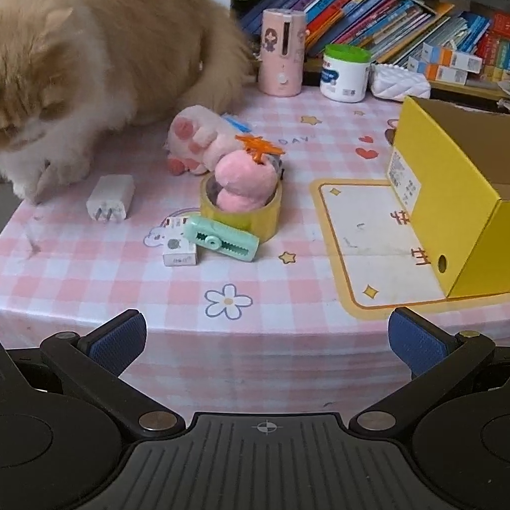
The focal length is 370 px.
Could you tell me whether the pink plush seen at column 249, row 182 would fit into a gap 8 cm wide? Yes
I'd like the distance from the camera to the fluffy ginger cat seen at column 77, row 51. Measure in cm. 26 cm
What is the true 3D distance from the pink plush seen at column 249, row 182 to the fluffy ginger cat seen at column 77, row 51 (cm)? 20 cm
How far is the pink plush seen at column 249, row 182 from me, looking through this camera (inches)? 14 in
